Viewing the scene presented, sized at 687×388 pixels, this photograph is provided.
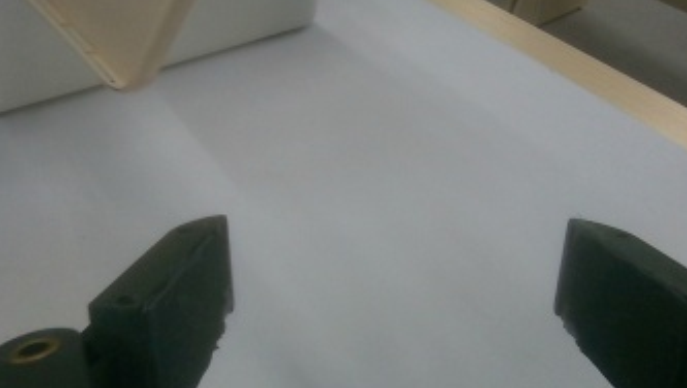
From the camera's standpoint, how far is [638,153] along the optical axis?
0.966 ft

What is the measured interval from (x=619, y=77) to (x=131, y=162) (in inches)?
15.60

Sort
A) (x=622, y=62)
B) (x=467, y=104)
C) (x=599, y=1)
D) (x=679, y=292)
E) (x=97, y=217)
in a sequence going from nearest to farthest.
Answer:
(x=679, y=292)
(x=97, y=217)
(x=467, y=104)
(x=622, y=62)
(x=599, y=1)

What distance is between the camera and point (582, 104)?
329 mm

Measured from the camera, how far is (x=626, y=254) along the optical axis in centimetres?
7.8

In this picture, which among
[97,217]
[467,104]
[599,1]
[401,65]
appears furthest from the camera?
[599,1]

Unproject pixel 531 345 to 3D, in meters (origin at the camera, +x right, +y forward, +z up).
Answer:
(0.086, 0.201, -0.070)

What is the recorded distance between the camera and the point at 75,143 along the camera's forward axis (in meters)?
0.270

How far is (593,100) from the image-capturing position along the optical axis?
1.096ft

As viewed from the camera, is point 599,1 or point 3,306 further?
point 599,1

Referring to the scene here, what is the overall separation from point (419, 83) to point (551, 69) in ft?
0.479

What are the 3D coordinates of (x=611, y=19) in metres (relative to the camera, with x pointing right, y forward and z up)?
(1.175, 1.950, 0.763)

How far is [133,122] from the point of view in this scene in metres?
0.285

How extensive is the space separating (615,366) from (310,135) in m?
0.232

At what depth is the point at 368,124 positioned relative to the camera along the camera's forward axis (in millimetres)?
300

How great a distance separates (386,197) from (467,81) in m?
0.138

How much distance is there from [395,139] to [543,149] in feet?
0.323

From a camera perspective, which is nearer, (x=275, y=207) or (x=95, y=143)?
(x=275, y=207)

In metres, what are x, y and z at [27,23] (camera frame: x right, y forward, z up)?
(-0.176, 0.256, 0.095)

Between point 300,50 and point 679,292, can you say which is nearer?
point 679,292

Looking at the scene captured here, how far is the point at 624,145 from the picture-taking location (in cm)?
29.9

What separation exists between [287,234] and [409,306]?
0.073 meters

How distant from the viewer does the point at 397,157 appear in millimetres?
281
